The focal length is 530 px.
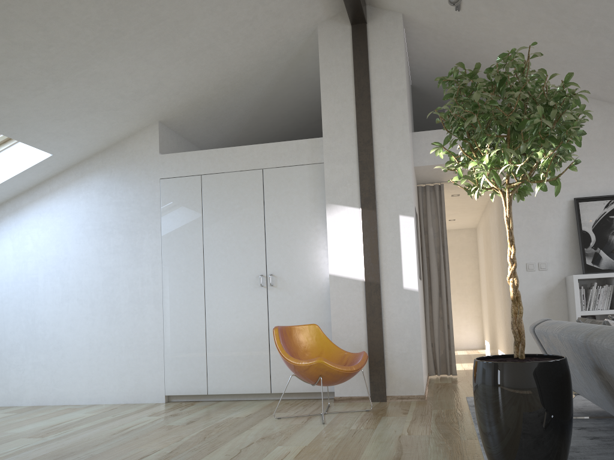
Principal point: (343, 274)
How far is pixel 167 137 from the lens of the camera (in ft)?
18.4

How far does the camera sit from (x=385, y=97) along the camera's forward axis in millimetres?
4884

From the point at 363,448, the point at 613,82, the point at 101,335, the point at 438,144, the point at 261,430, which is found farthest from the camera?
the point at 101,335

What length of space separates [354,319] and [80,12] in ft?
10.4

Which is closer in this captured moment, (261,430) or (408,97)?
(261,430)

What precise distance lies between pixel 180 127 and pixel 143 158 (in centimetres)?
58

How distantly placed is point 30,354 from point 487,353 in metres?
6.62

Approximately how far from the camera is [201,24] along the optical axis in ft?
14.3

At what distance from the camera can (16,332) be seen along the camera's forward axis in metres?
5.56

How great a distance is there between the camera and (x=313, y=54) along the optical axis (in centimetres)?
550

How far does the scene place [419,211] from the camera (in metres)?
6.39

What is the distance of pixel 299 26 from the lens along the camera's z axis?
494 centimetres

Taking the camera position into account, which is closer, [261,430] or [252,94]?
[261,430]

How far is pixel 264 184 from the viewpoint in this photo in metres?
5.20

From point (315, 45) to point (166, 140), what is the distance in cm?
183

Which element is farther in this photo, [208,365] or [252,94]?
[252,94]

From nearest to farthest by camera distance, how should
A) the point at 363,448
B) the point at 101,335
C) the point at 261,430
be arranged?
1. the point at 363,448
2. the point at 261,430
3. the point at 101,335

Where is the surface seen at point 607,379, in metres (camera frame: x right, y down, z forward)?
(1.18, 0.47, 2.39)

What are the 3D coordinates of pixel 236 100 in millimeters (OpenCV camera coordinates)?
(-1152, -1861, 5712)

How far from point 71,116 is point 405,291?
11.1 ft

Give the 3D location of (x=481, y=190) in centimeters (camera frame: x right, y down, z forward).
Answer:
(71, -44, 276)

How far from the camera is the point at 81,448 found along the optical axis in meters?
3.47

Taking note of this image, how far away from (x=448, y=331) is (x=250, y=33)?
12.5 ft
